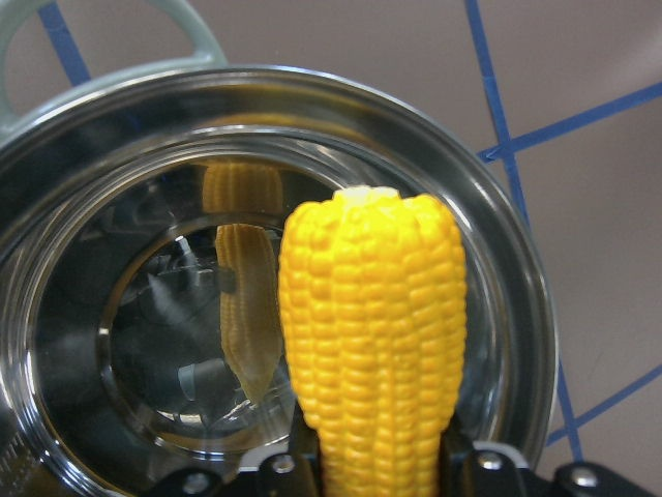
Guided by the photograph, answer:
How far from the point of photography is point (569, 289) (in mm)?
350

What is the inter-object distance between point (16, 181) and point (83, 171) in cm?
1.7

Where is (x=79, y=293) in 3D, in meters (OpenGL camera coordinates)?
(-0.108, -0.019, -0.201)

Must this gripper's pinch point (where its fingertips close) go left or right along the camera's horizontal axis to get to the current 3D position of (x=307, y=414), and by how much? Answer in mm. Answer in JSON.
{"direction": "left", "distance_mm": 19}

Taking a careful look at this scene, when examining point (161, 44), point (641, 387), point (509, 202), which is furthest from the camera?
point (641, 387)

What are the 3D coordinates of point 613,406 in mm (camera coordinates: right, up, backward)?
(224, -128, -384)

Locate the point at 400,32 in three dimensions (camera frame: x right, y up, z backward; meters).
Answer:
(0.038, 0.126, -0.280)

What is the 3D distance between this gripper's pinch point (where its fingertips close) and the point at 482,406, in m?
0.072

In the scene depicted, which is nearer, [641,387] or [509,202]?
[509,202]

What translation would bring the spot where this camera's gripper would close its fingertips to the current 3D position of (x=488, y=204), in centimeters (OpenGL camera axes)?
(4.5, 7.4, -1.6)

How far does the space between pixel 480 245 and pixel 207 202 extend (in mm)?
113

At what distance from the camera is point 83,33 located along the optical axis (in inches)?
9.09

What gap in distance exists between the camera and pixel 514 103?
311mm

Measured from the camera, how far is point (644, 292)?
0.375 meters

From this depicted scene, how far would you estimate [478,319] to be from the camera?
0.665 feet

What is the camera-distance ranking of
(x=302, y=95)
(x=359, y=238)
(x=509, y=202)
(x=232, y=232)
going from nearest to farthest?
(x=359, y=238)
(x=302, y=95)
(x=509, y=202)
(x=232, y=232)

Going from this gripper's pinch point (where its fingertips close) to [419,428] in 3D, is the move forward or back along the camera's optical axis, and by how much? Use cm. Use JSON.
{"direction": "back", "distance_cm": 3.9}

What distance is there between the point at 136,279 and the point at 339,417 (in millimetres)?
141

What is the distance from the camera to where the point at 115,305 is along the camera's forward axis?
0.724 ft

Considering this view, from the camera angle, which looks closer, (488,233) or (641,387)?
(488,233)

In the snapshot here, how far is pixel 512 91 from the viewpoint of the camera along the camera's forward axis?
0.309 meters

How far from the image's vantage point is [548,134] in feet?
1.060

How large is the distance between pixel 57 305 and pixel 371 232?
15.1cm

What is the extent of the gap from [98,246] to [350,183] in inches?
4.12

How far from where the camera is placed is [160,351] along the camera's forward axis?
0.786ft

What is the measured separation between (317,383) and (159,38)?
0.667 ft

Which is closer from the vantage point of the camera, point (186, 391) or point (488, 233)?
point (488, 233)
